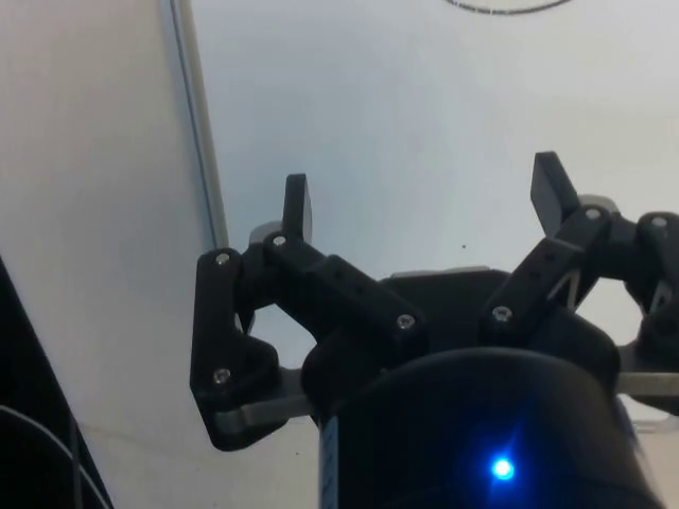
(1) Would you say point (403, 70) is behind point (244, 454), depth-wise, from the camera's view? Answer yes or no.
Solution: no
(2) How much distance separates the camera from point (460, 249) in centimetres?
Solution: 45.4 cm
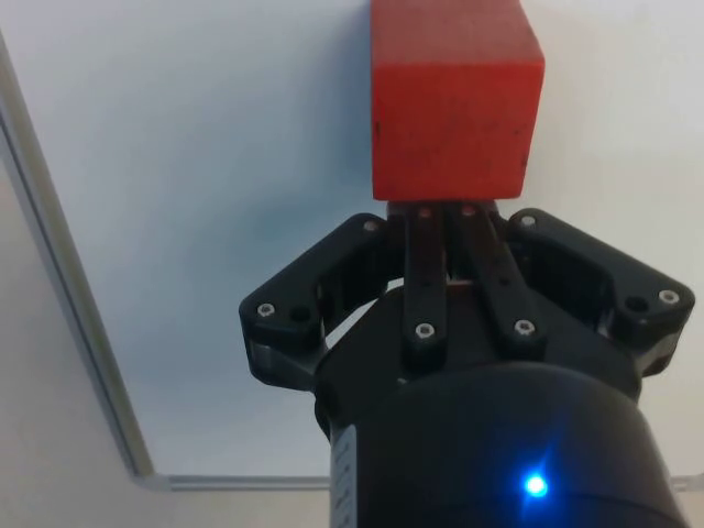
(3) Would you say point (271, 426) is behind the cube located at (453, 97), depth-wise, from the camera's view? Answer yes or no.
Solution: yes
(4) How much distance separates the camera from point (658, 171) in centimetres?
Solution: 27.7 cm
